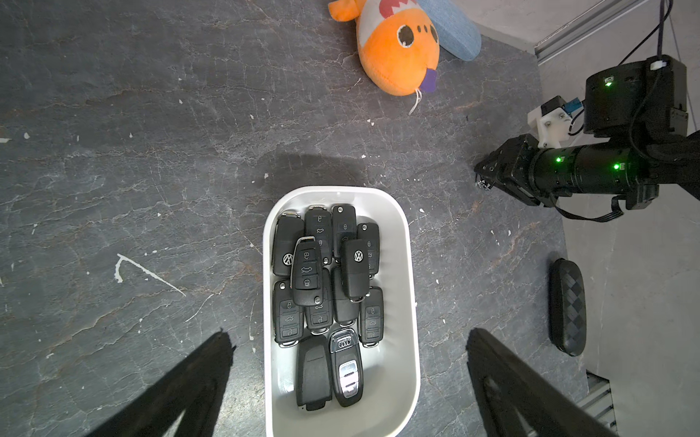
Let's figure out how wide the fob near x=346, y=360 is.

About 0.04 m.

